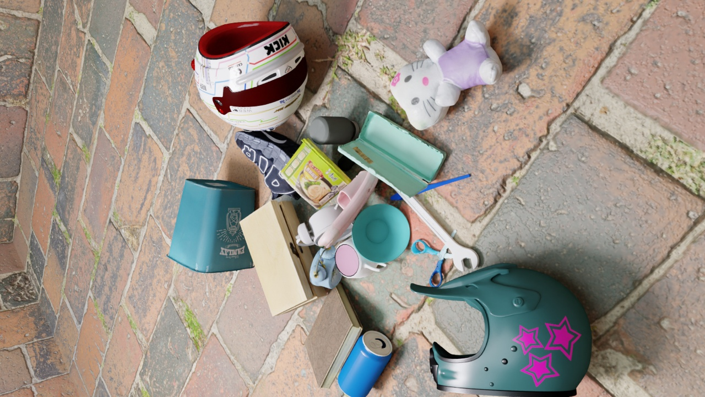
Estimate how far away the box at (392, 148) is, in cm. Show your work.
Edges: (358, 134), (433, 179)
True size parallel to the image plane ≈ 17.1 cm
Size in pixels = √((433 − 358)² + (179 − 134)²) = 87 px
Focal length ≈ 510 px
Distance from the camera = focal length × true size ÷ size in pixels = 510 × 17.1 ÷ 87 = 100.2 cm
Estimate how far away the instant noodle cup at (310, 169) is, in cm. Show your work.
Edges: (292, 155), (335, 197)
True size parallel to the image plane ≈ 12.9 cm
Size in pixels = √((335 − 292)² + (197 − 155)²) = 60 px
Distance from the camera = focal length × true size ÷ size in pixels = 510 × 12.9 ÷ 60 = 109.7 cm
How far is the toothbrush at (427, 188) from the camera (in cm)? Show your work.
Edges: (389, 198), (470, 176)
True size parallel to the image plane ≈ 16.4 cm
Size in pixels = √((470 − 389)² + (198 − 176)²) = 84 px
Distance from the camera = focal length × true size ÷ size in pixels = 510 × 16.4 ÷ 84 = 99.6 cm
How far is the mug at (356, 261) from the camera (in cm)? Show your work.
Edges: (340, 242), (379, 271)
True size parallel to the image plane ≈ 10.5 cm
Size in pixels = √((379 − 340)² + (271 − 242)²) = 49 px
Distance from the camera = focal length × true size ÷ size in pixels = 510 × 10.5 ÷ 49 = 109.3 cm
